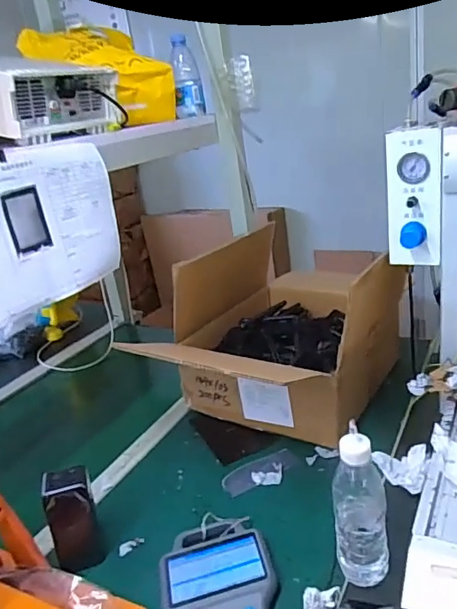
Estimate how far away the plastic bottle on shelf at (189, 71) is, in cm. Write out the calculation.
Endpoints: (181, 34), (192, 117)
Real span: about 17.5 cm
Span in pixels = sqrt((192 - 181)^2 + (117 - 34)^2) = 84 px
Focal length: about 510 px
Depth = focal length * real span / span in pixels = 510 * 17.5 / 84 = 106.2 cm
